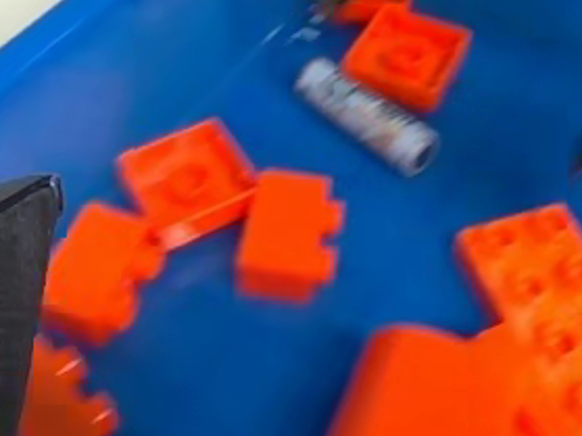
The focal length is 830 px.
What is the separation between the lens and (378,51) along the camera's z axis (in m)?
0.257

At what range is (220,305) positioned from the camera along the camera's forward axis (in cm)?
21.3

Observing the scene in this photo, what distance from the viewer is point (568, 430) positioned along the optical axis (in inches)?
7.07

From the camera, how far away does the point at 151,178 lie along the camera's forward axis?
0.224 meters

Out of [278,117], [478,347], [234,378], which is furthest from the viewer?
[278,117]

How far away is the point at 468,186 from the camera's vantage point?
0.235 metres

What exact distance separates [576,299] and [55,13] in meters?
0.145

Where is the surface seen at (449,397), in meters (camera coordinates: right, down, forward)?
(0.031, 0.035, 0.167)

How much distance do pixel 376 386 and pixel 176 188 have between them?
0.081 meters

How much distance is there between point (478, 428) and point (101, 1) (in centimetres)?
13.2

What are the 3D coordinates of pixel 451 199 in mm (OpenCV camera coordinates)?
(45, -6, 233)

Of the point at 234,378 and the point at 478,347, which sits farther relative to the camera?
the point at 234,378

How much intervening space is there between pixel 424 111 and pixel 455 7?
2.17 inches

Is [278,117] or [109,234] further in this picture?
[278,117]

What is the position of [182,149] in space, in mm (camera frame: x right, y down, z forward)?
(-31, -20, 230)

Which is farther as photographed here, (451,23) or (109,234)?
(451,23)

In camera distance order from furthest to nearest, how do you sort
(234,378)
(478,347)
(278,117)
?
(278,117)
(234,378)
(478,347)

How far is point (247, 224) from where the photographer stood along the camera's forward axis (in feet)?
0.740

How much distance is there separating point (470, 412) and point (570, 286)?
2.17 inches

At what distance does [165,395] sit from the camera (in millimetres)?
198

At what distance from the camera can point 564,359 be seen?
0.191 m

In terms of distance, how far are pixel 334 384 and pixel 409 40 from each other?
0.114m

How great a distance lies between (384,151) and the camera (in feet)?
0.774
